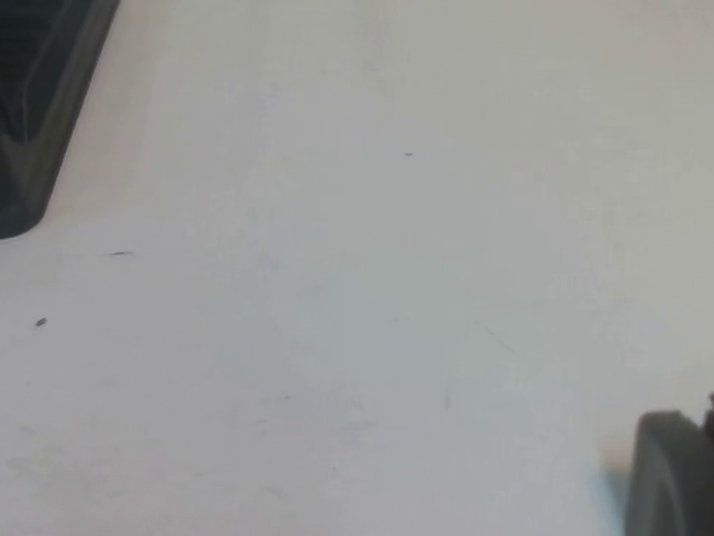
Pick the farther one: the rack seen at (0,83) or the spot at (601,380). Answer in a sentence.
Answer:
Comparing the spot at (601,380) and the rack seen at (0,83), the more distant object is the rack seen at (0,83).
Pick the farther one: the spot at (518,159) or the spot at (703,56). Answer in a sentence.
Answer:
Comparing the spot at (703,56) and the spot at (518,159), the more distant object is the spot at (703,56).
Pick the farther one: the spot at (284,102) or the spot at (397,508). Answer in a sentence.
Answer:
Comparing the spot at (397,508) and the spot at (284,102), the more distant object is the spot at (284,102).
